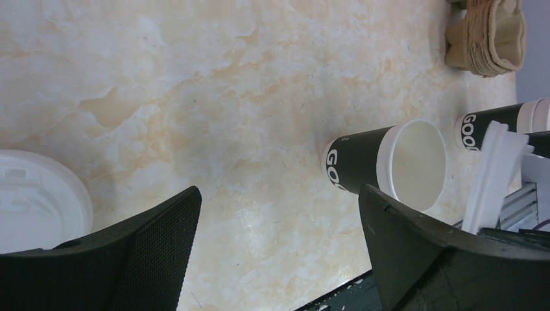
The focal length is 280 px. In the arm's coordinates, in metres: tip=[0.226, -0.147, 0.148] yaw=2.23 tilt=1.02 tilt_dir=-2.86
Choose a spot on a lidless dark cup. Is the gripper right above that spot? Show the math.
Lidless dark cup: pixel (363, 162)
Where the gripper would land: (206, 181)
Offset right in the picture ≈ 0.127 m
Offset up in the picture ≈ 0.018 m
Picture right, in the arm's axes = (cos(yaw), sin(yaw)) = (cos(2.23), sin(2.23)) = (-0.612, 0.790)
Picture up, in the arm's axes = (-sin(yaw), cos(yaw)) = (-0.790, -0.612)
Move = offset right × picture right + offset up × picture up = 0.127 × (-0.612, 0.790) + 0.018 × (-0.790, -0.612) = (-0.092, 0.089) m
Target = tip + move = (0.226, -0.147) + (-0.092, 0.089) = (0.134, -0.058) m
Length of the move = √((-0.092)² + 0.089²) = 0.128 m
Lined up (within 0.02 m)? 0.128 ≥ 0.02, so no
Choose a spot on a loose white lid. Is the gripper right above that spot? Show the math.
Loose white lid: pixel (33, 201)
Where the gripper would land: (206, 181)
Offset right in the picture ≈ -0.120 m
Offset up in the picture ≈ -0.008 m
Picture right, in the arm's axes = (cos(yaw), sin(yaw)) = (cos(2.23), sin(2.23)) = (-0.612, 0.790)
Picture up, in the arm's axes = (-sin(yaw), cos(yaw)) = (-0.790, -0.612)
Move = offset right × picture right + offset up × picture up = -0.120 × (-0.612, 0.790) + (-0.008) × (-0.790, -0.612) = (0.080, -0.090) m
Target = tip + move = (0.226, -0.147) + (0.080, -0.090) = (0.306, -0.237) m
Length of the move = √(0.080² + (-0.090)²) = 0.120 m
Lined up (within 0.02 m)? 0.120 ≥ 0.02, so no
